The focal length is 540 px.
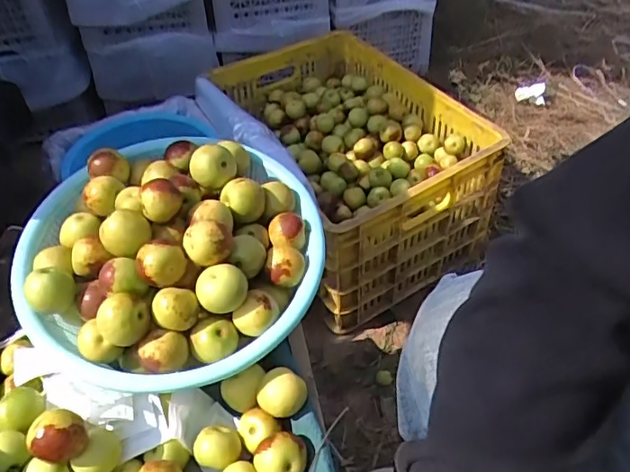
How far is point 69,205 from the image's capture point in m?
0.517

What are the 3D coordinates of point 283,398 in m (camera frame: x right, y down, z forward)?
(-0.026, 0.134, 0.444)

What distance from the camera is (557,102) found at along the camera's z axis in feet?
4.743

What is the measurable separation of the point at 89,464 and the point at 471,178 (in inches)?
27.48

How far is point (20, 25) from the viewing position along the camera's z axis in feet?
3.857

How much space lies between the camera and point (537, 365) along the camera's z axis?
0.955ft

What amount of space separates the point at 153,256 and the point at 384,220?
1.520 ft

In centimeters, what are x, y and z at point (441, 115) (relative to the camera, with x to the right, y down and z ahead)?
(23.4, -22.3, 100.1)

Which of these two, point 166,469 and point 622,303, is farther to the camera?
point 166,469

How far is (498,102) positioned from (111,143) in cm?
96.9

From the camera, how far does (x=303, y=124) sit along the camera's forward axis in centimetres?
110.0

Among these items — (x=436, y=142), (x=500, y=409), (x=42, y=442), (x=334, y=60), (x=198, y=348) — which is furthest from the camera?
(x=334, y=60)

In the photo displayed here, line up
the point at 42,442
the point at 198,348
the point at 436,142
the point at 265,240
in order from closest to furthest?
the point at 42,442, the point at 198,348, the point at 265,240, the point at 436,142

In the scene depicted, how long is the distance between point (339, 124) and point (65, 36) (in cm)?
66.1

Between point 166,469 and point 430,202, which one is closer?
point 166,469

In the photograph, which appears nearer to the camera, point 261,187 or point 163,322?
point 163,322

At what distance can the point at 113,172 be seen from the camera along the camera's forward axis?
20.88 inches

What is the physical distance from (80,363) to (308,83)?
0.934 metres

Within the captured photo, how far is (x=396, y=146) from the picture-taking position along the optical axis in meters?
1.004

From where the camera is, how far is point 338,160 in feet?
3.314

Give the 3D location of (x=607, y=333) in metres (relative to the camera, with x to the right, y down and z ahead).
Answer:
(0.159, 0.053, 0.293)

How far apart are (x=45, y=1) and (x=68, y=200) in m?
0.849

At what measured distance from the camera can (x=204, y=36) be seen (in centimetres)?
136.2
